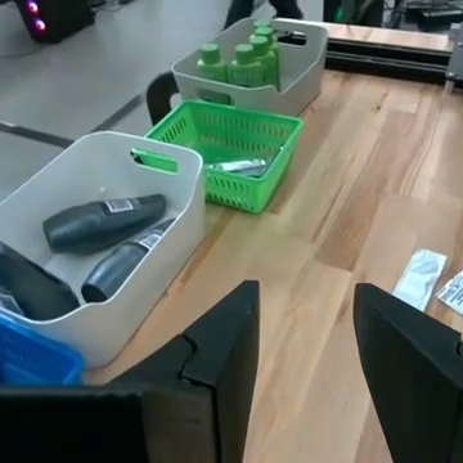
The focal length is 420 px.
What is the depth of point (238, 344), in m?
0.074
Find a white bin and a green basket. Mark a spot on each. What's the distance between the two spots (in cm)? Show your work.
White bin: at (94, 172), depth ≈ 42.0 cm
Green basket: at (232, 134), depth ≈ 49.5 cm
Gap across the image ≈ 14.4 cm
Depth gap = 49.5 - 42.0 = 7.5 cm
Distance = √(gap across the image² + depth gap²) = √(14.4² + 7.5²) = 16.2 cm
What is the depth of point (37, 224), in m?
0.373
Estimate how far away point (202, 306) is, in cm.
35.7
